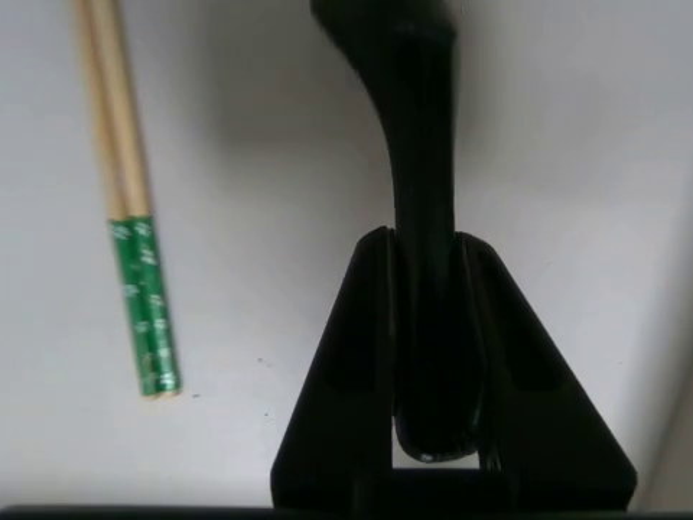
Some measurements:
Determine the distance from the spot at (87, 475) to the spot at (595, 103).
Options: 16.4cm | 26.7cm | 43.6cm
26.7cm
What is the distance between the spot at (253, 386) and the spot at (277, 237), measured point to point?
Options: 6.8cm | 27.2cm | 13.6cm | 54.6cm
6.8cm
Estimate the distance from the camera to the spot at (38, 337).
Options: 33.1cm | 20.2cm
20.2cm
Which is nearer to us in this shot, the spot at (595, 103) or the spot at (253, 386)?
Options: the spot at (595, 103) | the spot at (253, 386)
the spot at (595, 103)
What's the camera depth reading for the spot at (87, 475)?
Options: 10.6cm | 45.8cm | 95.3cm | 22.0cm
22.0cm
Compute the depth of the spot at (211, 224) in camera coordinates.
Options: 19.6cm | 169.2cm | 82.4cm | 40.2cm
19.6cm
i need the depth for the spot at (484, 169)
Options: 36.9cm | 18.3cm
18.3cm
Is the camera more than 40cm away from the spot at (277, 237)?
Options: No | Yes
No
